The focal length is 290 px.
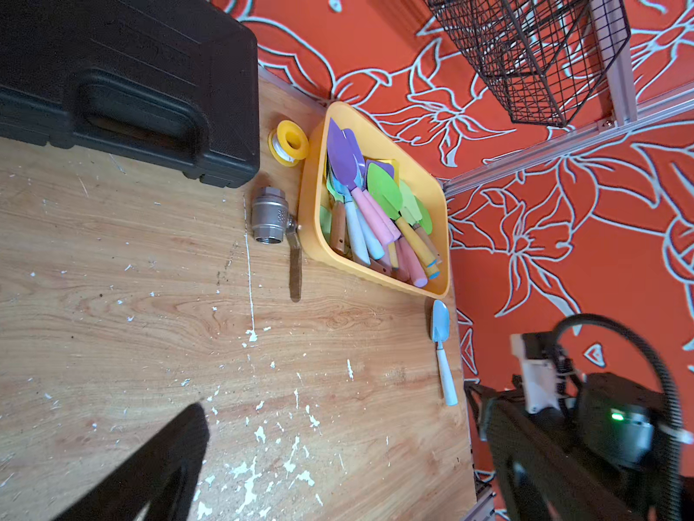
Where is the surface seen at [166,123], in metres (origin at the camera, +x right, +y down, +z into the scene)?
(-0.185, -0.132, 0.295)

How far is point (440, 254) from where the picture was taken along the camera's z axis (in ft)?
2.043

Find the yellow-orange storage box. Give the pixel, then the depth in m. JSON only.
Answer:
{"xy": [311, 203], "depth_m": 0.396}

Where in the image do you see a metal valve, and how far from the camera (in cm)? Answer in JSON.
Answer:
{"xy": [270, 215], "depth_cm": 36.4}

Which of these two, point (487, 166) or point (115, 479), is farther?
point (487, 166)

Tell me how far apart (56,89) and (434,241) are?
0.594 m

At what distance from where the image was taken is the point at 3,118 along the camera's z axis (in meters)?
0.217

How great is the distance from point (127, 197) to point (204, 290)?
11.8 centimetres

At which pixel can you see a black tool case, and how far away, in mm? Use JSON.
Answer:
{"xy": [96, 86], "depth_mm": 247}

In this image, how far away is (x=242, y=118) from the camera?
0.333m

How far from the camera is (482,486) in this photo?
72.0cm

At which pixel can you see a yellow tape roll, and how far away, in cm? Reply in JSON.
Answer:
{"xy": [288, 141], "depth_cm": 45.1}

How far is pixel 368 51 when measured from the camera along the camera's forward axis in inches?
17.94

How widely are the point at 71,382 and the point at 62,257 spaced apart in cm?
10.1

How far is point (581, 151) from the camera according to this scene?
0.666 m

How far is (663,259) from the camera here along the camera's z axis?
1.812 feet

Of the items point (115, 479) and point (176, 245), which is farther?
point (176, 245)

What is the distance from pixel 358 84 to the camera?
51.6 centimetres

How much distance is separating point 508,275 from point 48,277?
833 mm

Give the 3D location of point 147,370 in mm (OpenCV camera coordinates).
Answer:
(-195, 101, 287)

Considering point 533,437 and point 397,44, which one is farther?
point 397,44
